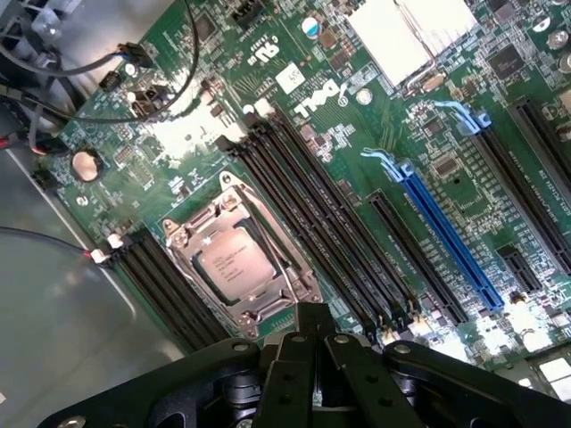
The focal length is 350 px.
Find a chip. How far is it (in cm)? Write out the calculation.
Location: (506, 61)
Endpoints: (499, 51), (513, 73)
Size in the image = √((513 − 499)² + (73 − 51)²) = 26 px
Physical size ≈ 1.3 cm
Distance = focal length × physical size ÷ size in the image = 350 × 1.3 ÷ 26 = 17.5 cm
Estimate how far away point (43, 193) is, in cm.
25.3
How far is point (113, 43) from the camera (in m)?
0.229
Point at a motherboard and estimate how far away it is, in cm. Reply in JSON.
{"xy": [359, 156], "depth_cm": 19.8}
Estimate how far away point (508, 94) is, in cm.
17.2
